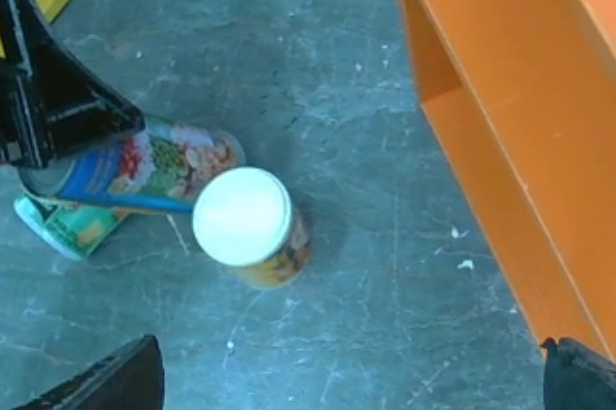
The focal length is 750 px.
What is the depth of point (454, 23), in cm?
36.8
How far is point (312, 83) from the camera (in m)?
0.592
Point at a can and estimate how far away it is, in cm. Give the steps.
Pixel: (251, 228)
Edges: (212, 256), (292, 203)
Size in pixels = sqrt((292 - 212)**2 + (256 - 203)**2) = 96 px
Actual size ~ 6.1 cm
Depth = focal length * actual size / size in pixels = 750 * 6.1 / 96 = 47.7 cm
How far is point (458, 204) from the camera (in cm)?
54.2
